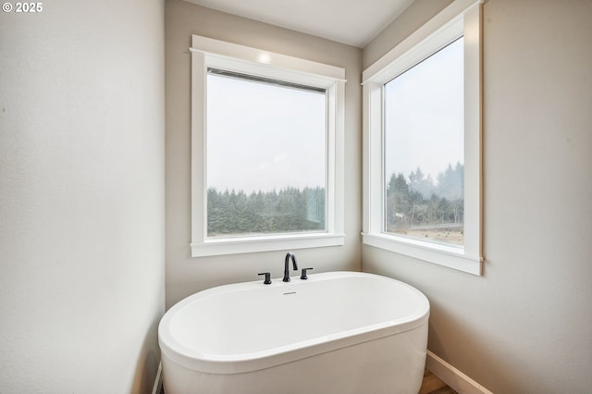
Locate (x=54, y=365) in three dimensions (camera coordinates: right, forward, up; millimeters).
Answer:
(-531, 561, -370)

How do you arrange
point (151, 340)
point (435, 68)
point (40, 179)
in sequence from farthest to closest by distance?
1. point (435, 68)
2. point (151, 340)
3. point (40, 179)

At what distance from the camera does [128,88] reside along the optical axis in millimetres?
1068

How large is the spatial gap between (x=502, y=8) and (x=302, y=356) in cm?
206

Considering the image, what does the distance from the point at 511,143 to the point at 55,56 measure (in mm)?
1855

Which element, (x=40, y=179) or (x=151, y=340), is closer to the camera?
(x=40, y=179)

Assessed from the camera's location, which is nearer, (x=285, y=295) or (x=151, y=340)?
(x=151, y=340)

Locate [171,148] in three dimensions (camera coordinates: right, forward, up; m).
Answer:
(-0.92, 1.90, 0.36)

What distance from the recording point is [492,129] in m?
1.44

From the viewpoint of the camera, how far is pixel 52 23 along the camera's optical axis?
1.90 feet

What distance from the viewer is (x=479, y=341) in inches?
59.5

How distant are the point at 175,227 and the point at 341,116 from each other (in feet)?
5.69

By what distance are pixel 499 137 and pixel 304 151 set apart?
4.81 feet

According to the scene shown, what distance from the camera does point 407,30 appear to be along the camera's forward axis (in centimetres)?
200

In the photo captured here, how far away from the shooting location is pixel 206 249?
6.47 ft

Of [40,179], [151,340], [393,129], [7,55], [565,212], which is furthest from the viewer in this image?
[393,129]

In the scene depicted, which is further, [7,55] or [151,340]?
[151,340]

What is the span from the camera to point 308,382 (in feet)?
3.82

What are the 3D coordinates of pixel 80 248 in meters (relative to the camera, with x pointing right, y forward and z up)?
(-0.58, 0.69, -0.14)

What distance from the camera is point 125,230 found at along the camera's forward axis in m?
1.03

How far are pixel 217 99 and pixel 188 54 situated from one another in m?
0.37

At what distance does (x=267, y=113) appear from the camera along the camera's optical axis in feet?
7.55

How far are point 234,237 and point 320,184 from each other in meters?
0.95
